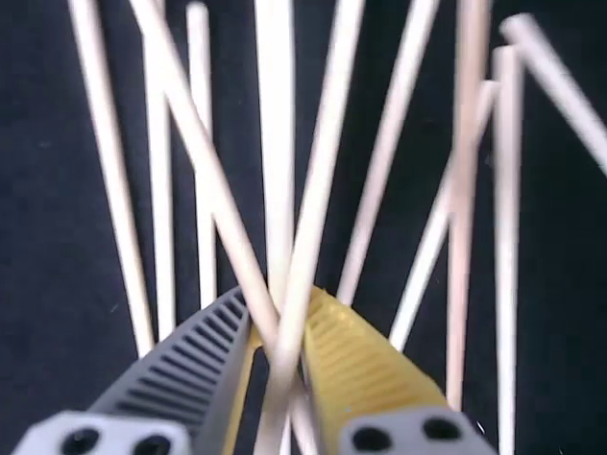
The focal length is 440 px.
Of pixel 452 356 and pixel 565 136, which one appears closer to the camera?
pixel 565 136

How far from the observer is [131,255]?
157mm

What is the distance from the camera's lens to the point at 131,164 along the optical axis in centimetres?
14.6

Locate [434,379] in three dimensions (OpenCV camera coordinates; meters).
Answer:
(0.055, 0.064, 0.187)

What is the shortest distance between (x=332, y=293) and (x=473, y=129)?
0.249 ft

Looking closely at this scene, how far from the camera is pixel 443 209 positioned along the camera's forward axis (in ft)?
0.490

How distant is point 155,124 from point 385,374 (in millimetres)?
100

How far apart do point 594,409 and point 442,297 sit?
3.77 inches

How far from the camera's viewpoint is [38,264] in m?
0.162

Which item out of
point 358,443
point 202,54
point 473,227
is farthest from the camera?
point 473,227

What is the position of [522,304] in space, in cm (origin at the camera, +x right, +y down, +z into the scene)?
(8.4, 3.0, 17.0)

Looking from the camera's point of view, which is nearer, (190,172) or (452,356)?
(190,172)

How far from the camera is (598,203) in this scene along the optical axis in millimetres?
152

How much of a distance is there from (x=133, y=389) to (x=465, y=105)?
119 mm

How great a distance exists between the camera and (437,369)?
7.25 inches

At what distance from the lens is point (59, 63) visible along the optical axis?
0.428 ft

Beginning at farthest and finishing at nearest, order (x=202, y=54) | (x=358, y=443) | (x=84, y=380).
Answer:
(x=84, y=380) → (x=202, y=54) → (x=358, y=443)

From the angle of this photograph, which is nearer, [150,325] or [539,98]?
[539,98]

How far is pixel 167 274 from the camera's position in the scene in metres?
0.161

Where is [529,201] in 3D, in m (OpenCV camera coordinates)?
(0.077, -0.009, 0.151)

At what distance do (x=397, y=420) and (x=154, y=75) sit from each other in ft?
0.377

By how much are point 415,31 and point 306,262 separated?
0.072m

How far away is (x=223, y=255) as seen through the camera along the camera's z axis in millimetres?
159
